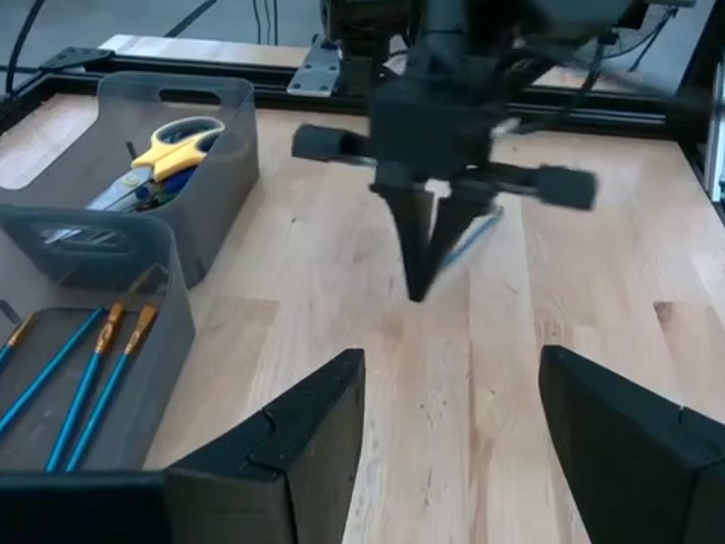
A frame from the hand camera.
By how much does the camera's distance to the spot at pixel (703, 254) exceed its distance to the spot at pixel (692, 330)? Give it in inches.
2.1 inches
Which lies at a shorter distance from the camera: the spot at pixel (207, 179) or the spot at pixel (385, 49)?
the spot at pixel (207, 179)
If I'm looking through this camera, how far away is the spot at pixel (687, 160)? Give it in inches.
19.2 inches
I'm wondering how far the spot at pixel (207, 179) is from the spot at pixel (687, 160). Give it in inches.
18.6 inches
